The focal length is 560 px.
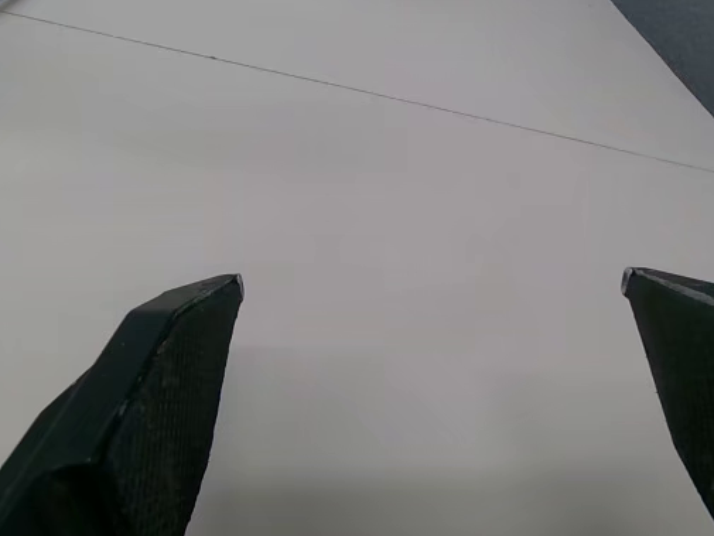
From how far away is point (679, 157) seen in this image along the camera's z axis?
0.277m

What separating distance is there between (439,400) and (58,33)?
202mm

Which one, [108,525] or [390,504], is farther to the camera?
[390,504]

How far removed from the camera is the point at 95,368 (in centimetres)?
6.7

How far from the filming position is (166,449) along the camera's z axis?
71 mm

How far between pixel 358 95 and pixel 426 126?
33 mm

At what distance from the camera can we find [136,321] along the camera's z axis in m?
0.075

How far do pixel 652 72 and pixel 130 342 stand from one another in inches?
15.87

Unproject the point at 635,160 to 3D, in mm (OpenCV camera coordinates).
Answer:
(136, -53, 264)

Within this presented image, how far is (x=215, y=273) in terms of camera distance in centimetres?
15.1

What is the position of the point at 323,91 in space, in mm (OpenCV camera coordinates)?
(-14, -75, 234)

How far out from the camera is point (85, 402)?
0.063 meters

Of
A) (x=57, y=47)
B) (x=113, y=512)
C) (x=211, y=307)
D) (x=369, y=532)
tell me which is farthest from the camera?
(x=57, y=47)

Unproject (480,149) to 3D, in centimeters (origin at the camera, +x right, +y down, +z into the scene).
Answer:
(5.2, -5.0, 23.3)

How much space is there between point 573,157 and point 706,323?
0.633ft

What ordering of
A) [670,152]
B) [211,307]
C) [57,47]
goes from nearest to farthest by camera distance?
[211,307] → [57,47] → [670,152]

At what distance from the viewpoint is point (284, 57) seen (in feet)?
0.808

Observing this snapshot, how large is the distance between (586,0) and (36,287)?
47.0 cm

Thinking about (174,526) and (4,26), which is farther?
(4,26)

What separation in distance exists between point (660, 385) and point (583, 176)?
0.566ft

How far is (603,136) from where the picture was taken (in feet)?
0.896

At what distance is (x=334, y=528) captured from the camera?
10.7cm

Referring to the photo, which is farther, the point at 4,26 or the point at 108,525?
the point at 4,26
